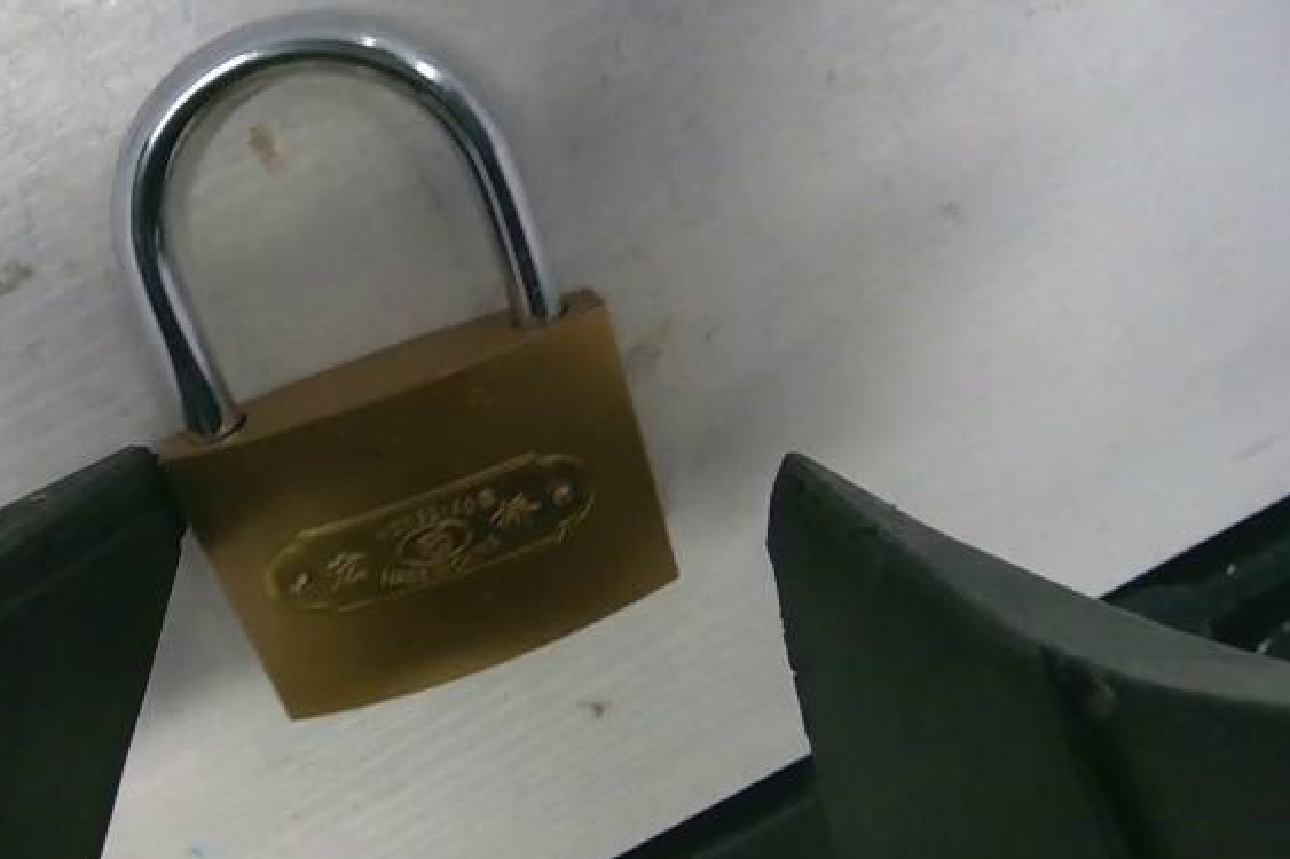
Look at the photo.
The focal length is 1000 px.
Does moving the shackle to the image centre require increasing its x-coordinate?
Yes
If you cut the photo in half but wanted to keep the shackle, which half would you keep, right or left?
Left
